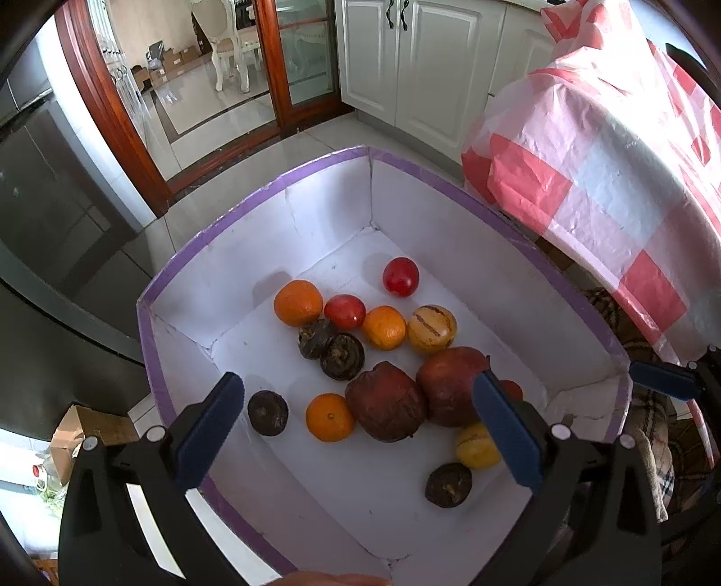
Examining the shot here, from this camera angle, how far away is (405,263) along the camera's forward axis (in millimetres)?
261

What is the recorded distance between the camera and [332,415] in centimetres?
19.9

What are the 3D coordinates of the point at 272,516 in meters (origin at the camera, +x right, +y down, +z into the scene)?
(-0.057, 0.143, 0.131)

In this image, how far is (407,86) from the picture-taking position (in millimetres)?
793

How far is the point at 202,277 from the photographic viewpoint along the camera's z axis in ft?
0.66

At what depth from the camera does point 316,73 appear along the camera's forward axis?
1036 mm

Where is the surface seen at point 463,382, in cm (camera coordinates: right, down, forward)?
(7.8, 6.5, 19.0)

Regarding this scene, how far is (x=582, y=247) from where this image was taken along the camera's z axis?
0.11 meters

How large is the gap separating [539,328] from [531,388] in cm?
7.4

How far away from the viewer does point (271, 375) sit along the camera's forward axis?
9.63 inches

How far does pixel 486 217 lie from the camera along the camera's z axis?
184 mm

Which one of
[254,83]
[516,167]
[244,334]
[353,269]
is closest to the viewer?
[516,167]

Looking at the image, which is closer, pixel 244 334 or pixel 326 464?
pixel 326 464

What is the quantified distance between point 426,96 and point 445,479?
1.04 meters

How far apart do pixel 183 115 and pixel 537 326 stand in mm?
2406

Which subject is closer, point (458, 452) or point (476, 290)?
point (458, 452)

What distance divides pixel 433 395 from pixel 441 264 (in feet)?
0.42
